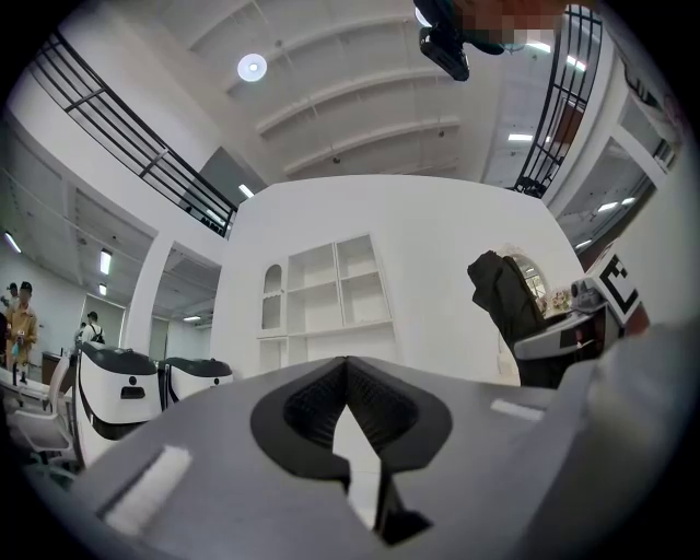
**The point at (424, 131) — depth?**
About 367.5 centimeters from the camera.

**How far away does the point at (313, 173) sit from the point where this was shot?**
Approximately 485.2 centimeters.

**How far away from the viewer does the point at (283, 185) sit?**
I'd say 242.2 centimeters.

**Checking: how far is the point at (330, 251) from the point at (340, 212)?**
Somewhere around 60.6 centimeters.

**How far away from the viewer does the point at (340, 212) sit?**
That's 169.7 centimeters.

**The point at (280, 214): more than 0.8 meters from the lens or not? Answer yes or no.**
yes

